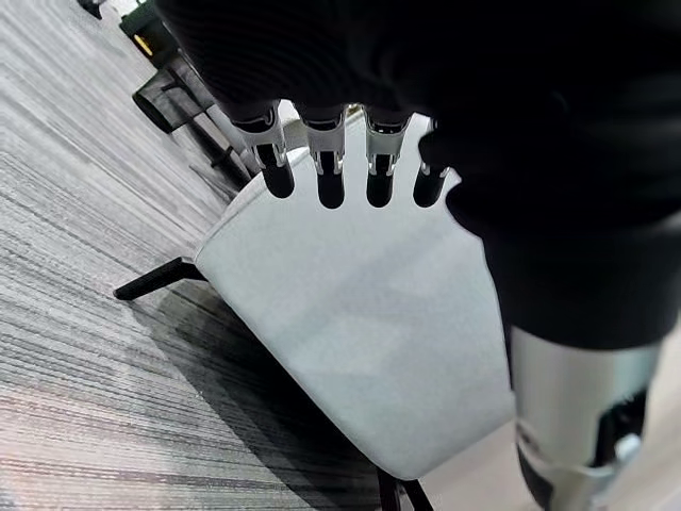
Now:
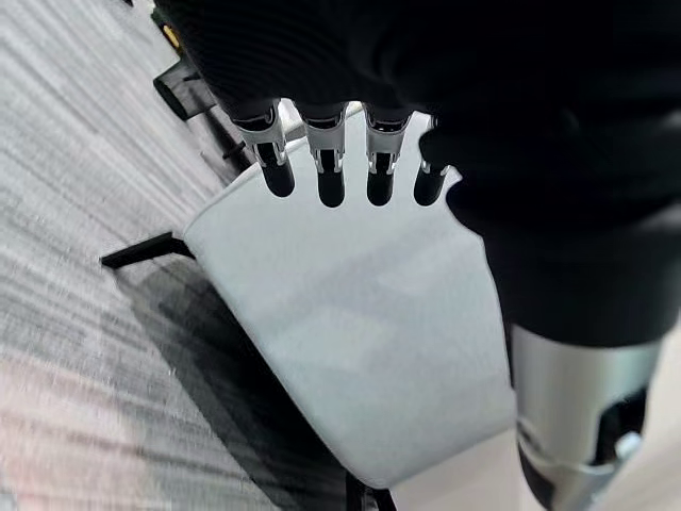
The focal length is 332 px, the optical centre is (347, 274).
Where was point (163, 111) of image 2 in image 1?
[147, 127]
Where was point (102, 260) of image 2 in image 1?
[117, 293]
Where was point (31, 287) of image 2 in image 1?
[56, 333]
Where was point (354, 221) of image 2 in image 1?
[360, 228]
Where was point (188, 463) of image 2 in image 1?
[229, 482]
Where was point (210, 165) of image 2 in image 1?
[200, 176]
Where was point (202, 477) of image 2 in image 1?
[243, 494]
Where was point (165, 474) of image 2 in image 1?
[209, 496]
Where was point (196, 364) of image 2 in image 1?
[219, 382]
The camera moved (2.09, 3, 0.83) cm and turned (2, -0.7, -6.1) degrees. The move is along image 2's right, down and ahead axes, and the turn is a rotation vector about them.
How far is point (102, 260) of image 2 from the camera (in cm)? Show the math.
Match in image 1: (117, 293)
Lens distortion: small
Corrected for the turn = (117, 293) rotated by (-2, 0.7, 6.1) degrees = (121, 280)
Disparity in y = 280 - 260 = 20 px
Pixels from centre = 280 - 274 = 6 px
Depth = (focal length * move down - pixels from centre * move ahead) / disparity = (332 * 3 - 6 * 0.83) / 20 = (996 - 4.98) / 20 = 991.02 / 20 = 49.6 cm
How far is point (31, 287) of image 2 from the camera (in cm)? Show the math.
Match in image 1: (56, 333)
Lens distortion: small
Corrected for the turn = (56, 333) rotated by (-2, 0.7, 6.1) degrees = (56, 313)
Disparity in y = 313 - 287 = 26 px
Pixels from centre = 313 - 274 = 39 px
Depth = (focal length * move down - pixels from centre * move ahead) / disparity = (332 * 3 - 39 * 0.83) / 26 = (996 - 32.37) / 26 = 963.63 / 26 = 37.1 cm
